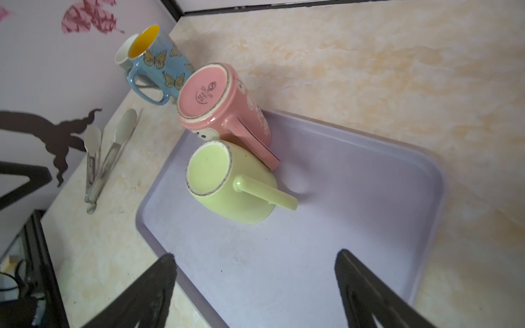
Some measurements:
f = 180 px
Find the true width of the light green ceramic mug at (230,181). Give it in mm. 71 mm
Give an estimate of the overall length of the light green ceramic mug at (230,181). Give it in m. 0.118 m
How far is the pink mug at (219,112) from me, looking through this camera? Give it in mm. 196 mm
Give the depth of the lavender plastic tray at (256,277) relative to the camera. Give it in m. 0.225 m
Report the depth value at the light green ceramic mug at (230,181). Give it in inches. 6.9 in
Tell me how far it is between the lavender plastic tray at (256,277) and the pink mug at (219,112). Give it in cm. 18.8 cm
